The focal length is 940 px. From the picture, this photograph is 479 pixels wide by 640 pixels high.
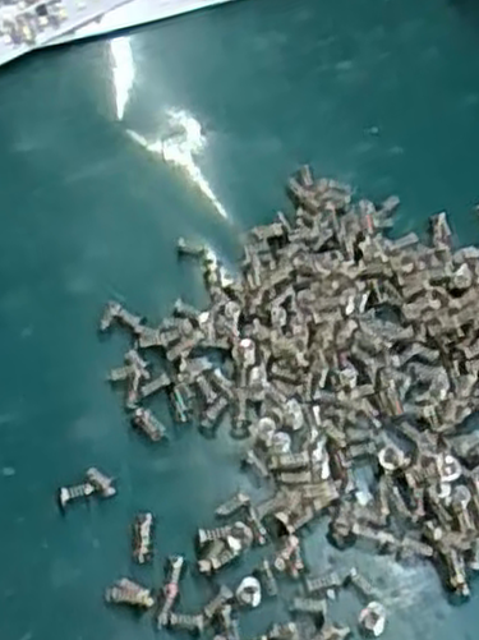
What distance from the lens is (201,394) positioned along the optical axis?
0.327 metres

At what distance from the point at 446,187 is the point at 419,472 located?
134 millimetres

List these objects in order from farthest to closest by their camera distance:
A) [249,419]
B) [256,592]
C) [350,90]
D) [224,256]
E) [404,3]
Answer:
[404,3] → [350,90] → [224,256] → [249,419] → [256,592]

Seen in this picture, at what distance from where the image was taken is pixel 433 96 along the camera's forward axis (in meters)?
0.423

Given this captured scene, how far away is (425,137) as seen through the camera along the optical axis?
408 mm

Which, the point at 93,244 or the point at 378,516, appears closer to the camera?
the point at 378,516

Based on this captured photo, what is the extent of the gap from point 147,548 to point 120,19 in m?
0.267

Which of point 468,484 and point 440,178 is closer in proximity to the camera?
point 468,484

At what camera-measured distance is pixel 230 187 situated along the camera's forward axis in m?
0.392

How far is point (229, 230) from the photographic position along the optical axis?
37.6 cm

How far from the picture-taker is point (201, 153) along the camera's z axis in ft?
1.311

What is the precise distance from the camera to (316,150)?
406mm

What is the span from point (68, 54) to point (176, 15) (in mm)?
60

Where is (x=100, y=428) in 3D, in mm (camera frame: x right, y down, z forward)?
(-48, 37, 324)

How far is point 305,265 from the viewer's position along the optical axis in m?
0.357

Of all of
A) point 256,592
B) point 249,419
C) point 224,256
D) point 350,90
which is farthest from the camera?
point 350,90

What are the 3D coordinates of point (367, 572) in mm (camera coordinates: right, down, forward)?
(40, 78, 299)

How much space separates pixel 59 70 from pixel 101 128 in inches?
1.76

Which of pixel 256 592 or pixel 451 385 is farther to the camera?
pixel 451 385

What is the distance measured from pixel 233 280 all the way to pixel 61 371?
7.2 cm

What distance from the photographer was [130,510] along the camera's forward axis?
0.306 m

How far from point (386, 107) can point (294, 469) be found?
0.187 meters

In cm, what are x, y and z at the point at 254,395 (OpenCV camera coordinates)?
(0.5, 2.6, 32.8)
